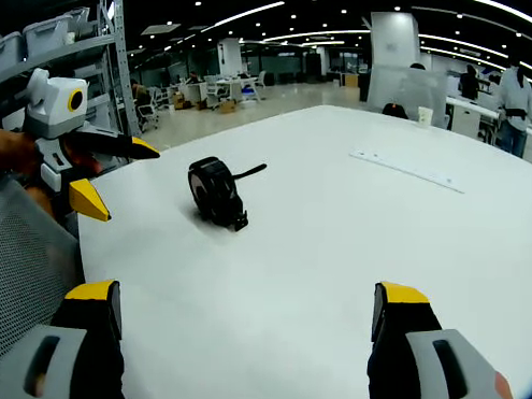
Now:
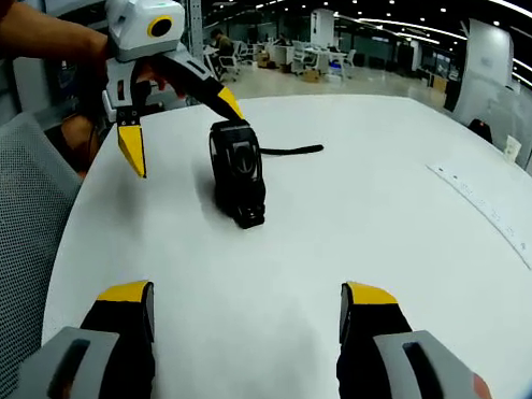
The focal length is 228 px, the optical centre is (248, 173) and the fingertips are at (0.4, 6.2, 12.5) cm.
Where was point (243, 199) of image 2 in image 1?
[230, 211]
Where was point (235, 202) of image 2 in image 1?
[225, 215]
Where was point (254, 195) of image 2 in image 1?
[235, 207]
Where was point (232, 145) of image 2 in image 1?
[215, 175]
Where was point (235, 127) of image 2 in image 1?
[211, 162]
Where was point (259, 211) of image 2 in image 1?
[243, 216]
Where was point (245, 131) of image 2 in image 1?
[219, 164]
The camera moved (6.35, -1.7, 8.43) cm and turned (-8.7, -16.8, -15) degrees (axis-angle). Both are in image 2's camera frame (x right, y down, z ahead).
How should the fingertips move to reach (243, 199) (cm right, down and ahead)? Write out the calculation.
Same point in image 1: (230, 211)
Lens distortion: small
Corrected for the turn = (230, 211) rotated by (8.7, 16.8, 15) degrees = (292, 179)
Parallax in x = 292 - 243 = 49 px
Pixels from centre = 292 - 248 = 44 px
Depth = (focal length × move right - pixels from centre × move ahead) / parallax = (228 × 6.35 - 44 × 8.43) / 49 = (1447.8 - 370.92) / 49 = 1076.88 / 49 = 22.0 cm
Right of the camera = (x - centre x) × depth / focal length = (243 - 248) × 22.0 / 228 = -0.5 cm
Down from the camera = (y - centre y) × depth / focal length = (199 - 173) × 22.0 / 228 = 2.5 cm
Offset = (right, down, depth) - fingertips = (-0.5, 2.5, 22.0) - (0.4, 6.2, 12.5) = (-0.9, -3.7, 9.5) cm
Between the fingers? no
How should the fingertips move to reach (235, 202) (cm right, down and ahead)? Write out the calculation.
Same point in image 1: (225, 215)
Lens distortion: small
Corrected for the turn = (225, 215) rotated by (8.7, 16.8, 15) degrees = (286, 182)
Parallax in x = 286 - 235 = 51 px
Pixels from centre = 286 - 248 = 38 px
Depth = (focal length × move right - pixels from centre × move ahead) / parallax = (228 × 6.35 - 38 × 8.43) / 51 = (1447.8 - 320.34) / 51 = 1127.46 / 51 = 22.1 cm
Right of the camera = (x - centre x) × depth / focal length = (235 - 248) × 22.1 / 228 = -1.3 cm
Down from the camera = (y - centre y) × depth / focal length = (202 - 173) × 22.1 / 228 = 2.8 cm
Offset = (right, down, depth) - fingertips = (-1.3, 2.8, 22.1) - (0.4, 6.2, 12.5) = (-1.7, -3.4, 9.6) cm
Between the fingers? no
